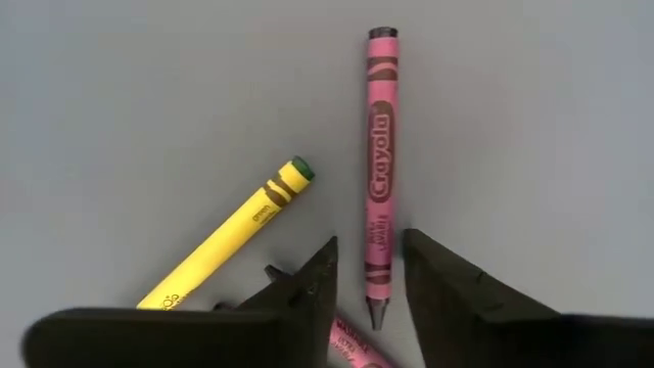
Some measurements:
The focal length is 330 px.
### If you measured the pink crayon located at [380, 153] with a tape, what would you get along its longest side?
About 94 millimetres.

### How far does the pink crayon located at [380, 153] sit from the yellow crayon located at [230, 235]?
About 50 millimetres.

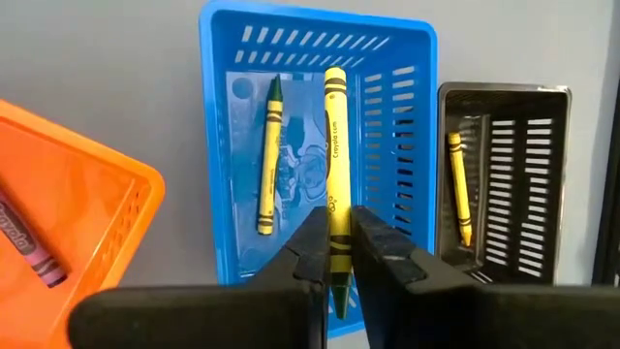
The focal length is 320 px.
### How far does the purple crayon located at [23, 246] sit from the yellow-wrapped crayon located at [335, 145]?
About 150 millimetres.

